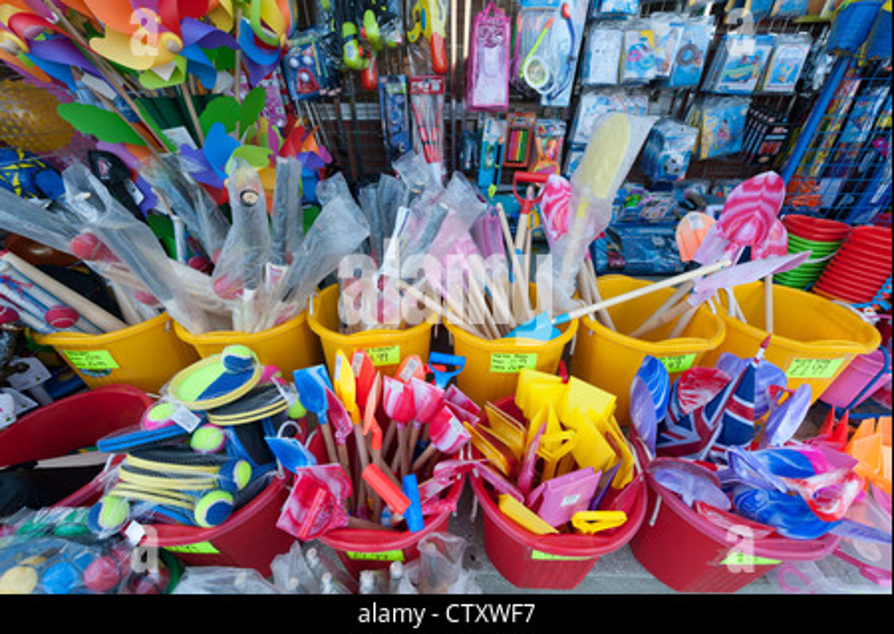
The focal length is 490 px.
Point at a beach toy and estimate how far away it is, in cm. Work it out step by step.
Location: (316, 402)
Endpoints: (304, 368), (336, 462)
Span in pixels = sqrt((336 - 304)**2 + (462 - 368)**2) = 99 px
Physical span ~ 15.5 cm
Depth = focal length * physical span / span in pixels = 490 * 15.5 / 99 = 76.7 cm
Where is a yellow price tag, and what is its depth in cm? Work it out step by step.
Location: (813, 368)
Endpoints: (785, 372), (843, 362)
Span in pixels = sqrt((843 - 785)**2 + (372 - 362)**2) = 59 px
Physical span ~ 12.6 cm
Depth = focal length * physical span / span in pixels = 490 * 12.6 / 59 = 104.6 cm
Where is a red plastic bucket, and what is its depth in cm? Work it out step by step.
Location: (221, 539)
Endpoints: (58, 505), (293, 537)
Span in pixels = sqrt((293 - 58)**2 + (537 - 505)**2) = 237 px
Physical span ~ 40.7 cm
Depth = focal length * physical span / span in pixels = 490 * 40.7 / 237 = 84.1 cm
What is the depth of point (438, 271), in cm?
98.3
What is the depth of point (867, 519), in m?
0.693
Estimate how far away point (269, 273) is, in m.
0.978
